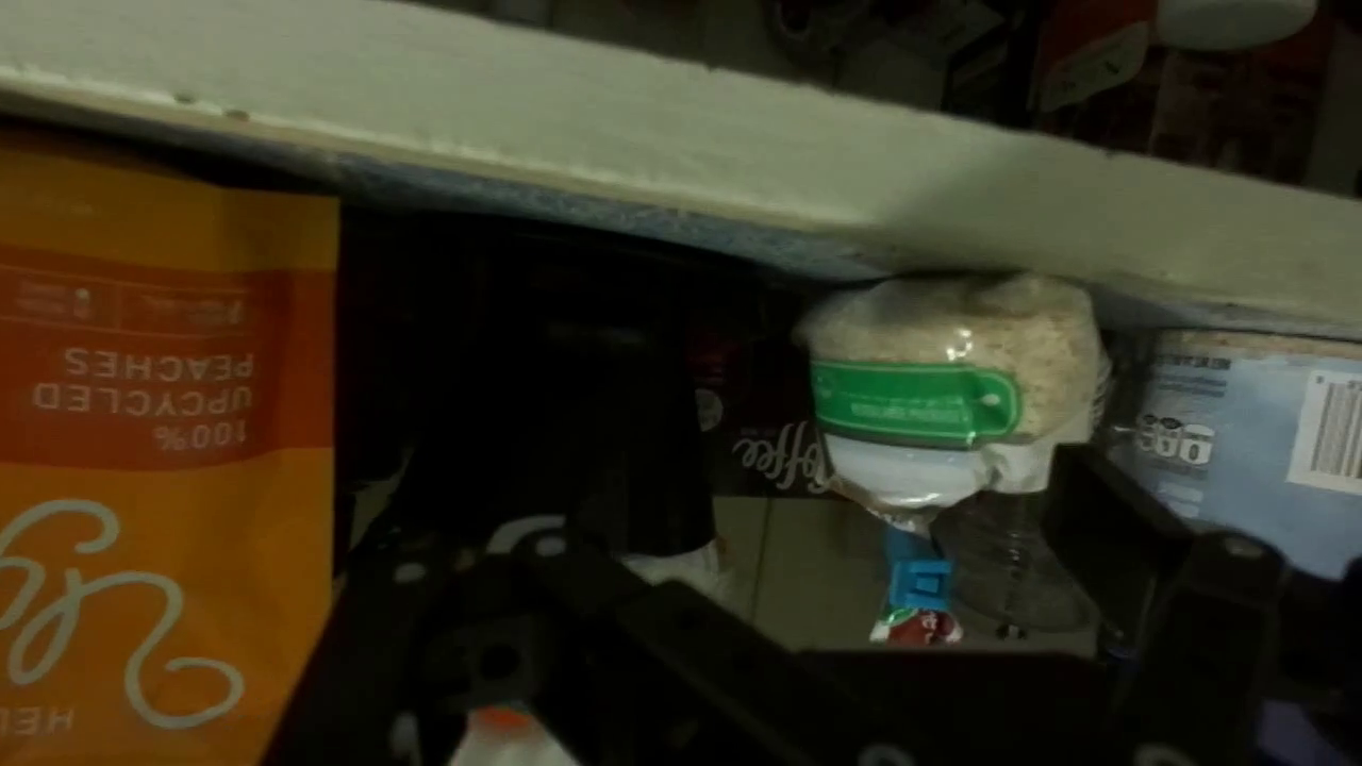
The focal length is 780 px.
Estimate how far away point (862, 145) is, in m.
0.135
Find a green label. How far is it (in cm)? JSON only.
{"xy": [916, 404], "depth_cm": 18.5}
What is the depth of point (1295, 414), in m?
0.219
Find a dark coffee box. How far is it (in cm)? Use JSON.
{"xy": [767, 458], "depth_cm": 31.3}
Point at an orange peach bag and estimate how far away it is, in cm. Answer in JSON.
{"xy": [159, 458], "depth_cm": 16.5}
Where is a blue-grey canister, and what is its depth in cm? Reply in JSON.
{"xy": [1255, 436], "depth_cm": 22.6}
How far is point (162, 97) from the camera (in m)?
0.115
